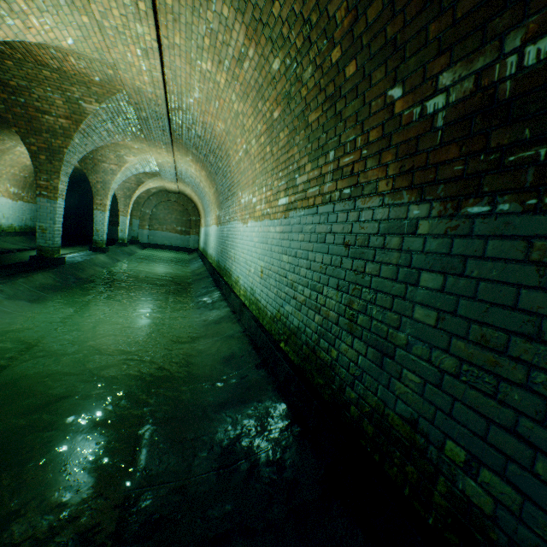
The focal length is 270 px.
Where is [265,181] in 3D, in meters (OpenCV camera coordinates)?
(-0.13, -1.49, 4.44)

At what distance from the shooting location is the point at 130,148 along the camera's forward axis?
1062 centimetres

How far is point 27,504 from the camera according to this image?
6.01 feet

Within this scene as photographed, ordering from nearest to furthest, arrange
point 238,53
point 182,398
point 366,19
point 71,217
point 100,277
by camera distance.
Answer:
point 366,19 → point 182,398 → point 238,53 → point 100,277 → point 71,217

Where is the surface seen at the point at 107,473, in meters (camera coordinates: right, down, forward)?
(-1.30, 1.56, 2.14)

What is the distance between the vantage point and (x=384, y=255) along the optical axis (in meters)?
1.76

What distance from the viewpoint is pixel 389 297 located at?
1.70 m

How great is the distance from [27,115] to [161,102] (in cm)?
334

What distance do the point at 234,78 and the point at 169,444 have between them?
15.4 feet

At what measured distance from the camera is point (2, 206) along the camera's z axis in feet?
43.3

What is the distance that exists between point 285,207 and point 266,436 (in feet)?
8.45

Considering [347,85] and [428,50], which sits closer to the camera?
[428,50]

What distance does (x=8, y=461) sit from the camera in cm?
212

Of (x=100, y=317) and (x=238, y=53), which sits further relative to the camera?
(x=100, y=317)

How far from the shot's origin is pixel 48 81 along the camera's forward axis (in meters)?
5.93

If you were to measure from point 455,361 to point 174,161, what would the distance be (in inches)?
500

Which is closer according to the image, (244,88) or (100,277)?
(244,88)

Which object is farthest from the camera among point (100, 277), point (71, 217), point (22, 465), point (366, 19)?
point (71, 217)

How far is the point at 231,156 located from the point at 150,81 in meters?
2.03

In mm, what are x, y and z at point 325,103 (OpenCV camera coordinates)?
(472, -1548, 2496)

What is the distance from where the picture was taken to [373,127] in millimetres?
1907

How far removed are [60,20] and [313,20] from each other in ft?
13.5

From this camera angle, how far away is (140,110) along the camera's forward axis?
680cm
